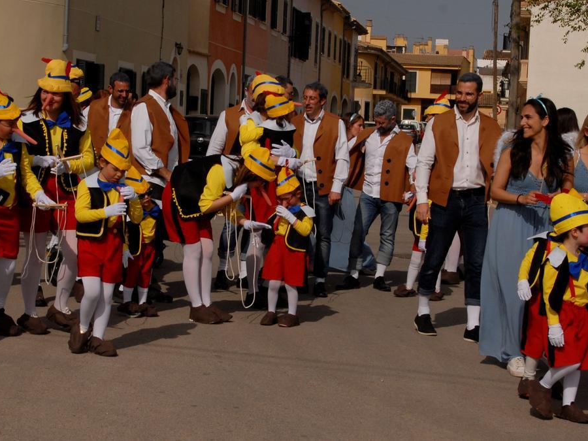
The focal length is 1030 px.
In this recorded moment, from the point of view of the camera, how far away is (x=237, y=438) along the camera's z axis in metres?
5.42

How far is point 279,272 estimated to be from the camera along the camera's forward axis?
28.0 ft

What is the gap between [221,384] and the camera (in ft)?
21.5

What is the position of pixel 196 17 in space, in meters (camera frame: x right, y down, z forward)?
(-3.19, -6.62, 33.83)

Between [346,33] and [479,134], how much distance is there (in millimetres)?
56360

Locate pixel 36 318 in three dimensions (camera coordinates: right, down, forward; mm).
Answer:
(-1925, 733, 7784)

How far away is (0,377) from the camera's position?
6.44m

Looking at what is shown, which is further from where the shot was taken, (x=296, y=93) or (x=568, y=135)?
(x=296, y=93)

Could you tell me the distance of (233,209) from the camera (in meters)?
8.60

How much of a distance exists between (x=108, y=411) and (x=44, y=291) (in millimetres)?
4072

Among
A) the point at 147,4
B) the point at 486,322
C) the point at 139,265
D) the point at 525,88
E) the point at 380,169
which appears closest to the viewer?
the point at 486,322

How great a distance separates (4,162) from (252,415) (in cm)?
253

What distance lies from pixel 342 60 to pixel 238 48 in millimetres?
24383

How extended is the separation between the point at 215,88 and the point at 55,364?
31.1 metres

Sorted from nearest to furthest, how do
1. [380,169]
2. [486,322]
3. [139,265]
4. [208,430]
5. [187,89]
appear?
[208,430] < [486,322] < [139,265] < [380,169] < [187,89]

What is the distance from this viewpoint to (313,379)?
680 centimetres

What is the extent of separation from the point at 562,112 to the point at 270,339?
3104 mm

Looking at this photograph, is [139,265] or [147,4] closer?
[139,265]

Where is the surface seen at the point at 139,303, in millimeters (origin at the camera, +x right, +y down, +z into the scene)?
(-1320, 709, 8868)

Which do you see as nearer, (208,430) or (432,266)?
(208,430)

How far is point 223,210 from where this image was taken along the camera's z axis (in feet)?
28.0

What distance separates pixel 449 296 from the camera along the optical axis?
35.7 ft

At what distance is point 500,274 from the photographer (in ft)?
23.6
